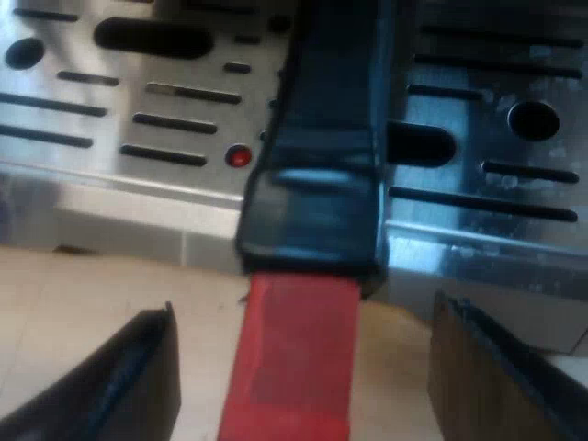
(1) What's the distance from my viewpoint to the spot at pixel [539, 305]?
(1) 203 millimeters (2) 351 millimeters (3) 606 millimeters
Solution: 1
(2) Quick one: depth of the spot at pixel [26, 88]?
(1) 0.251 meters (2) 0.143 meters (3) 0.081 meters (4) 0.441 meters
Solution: 1
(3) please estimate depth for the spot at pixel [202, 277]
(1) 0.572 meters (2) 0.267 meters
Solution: 2
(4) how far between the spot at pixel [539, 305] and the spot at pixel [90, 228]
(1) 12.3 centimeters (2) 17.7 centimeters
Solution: 2
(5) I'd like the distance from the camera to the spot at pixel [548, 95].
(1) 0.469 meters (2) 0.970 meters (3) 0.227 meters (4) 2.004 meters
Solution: 3
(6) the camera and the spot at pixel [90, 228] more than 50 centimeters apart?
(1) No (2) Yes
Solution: 1
